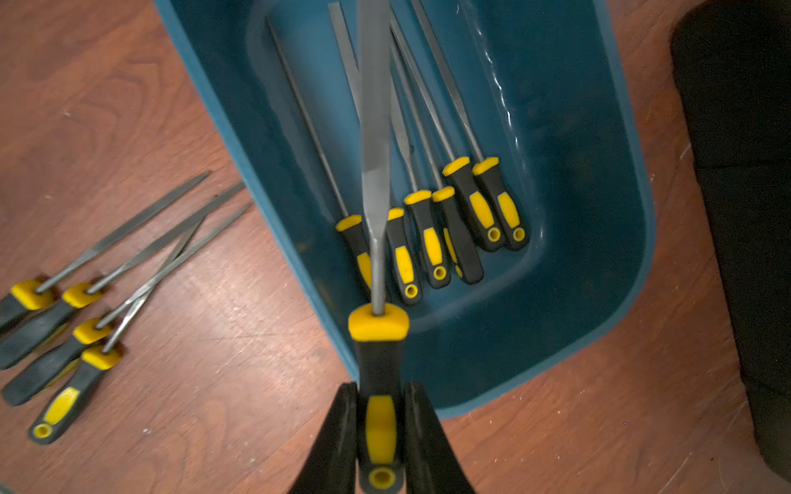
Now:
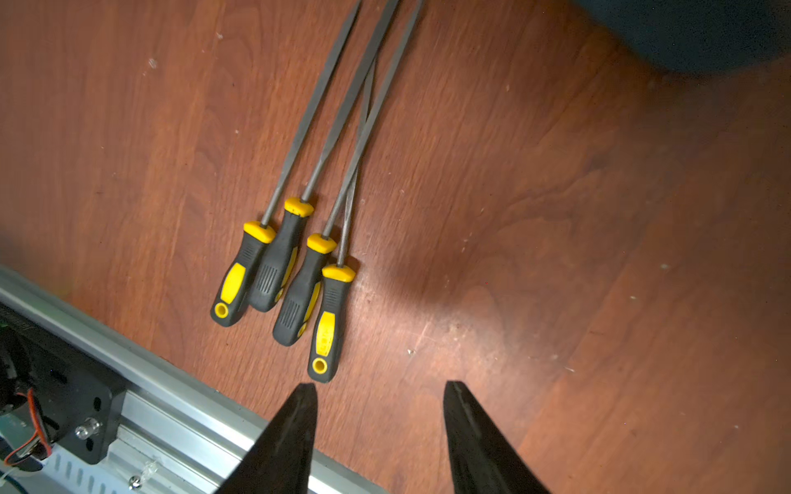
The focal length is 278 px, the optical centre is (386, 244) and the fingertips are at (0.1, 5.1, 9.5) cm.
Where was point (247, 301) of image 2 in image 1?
out of view
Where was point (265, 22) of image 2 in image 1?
[119, 135]
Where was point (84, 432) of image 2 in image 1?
out of view
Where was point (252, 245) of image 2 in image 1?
[13, 306]
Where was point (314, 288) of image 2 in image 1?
[65, 366]
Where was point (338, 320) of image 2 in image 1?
[81, 395]
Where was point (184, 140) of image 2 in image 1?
out of view
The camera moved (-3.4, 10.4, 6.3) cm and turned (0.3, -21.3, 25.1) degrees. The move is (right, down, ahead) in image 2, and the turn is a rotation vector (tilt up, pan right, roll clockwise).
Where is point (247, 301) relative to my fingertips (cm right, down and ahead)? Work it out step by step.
In image 1: out of view, so can't triangulate
Depth by eye ≈ 15.1 cm
Right of the camera ≈ -7.5 cm
Down from the camera ≈ 2.9 cm
From the fingertips = (right, down, depth) - fingertips = (-7.5, 2.9, 15.1) - (0.1, 5.1, 9.5) = (-7.6, -2.2, 5.6) cm
Between the fingers? no
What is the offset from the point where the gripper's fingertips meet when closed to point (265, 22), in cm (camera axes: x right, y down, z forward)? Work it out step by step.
In image 1: (119, 135)
Lens distortion: small
Without the rotation = (119, 135) rotated by (-0.3, 21.3, -25.1) degrees = (255, 237)
Parallax in y = 237 - 22 = 215 px
Pixels from centre = 237 - 244 = -7 px
Depth = (focal length × move down - pixels from centre × move ahead) / parallax = (278 × 10.4 - (-7) × 6.3) / 215 = (2891.2 - (-44.1)) / 215 = 2935.3 / 215 = 13.7 cm
Right of the camera ≈ -5.9 cm
Down from the camera ≈ -10.3 cm
From the fingertips = (right, down, depth) - fingertips = (-5.9, -10.3, 13.7) - (0.1, 5.1, 9.5) = (-6.0, -15.4, 4.2) cm
Between the fingers? no
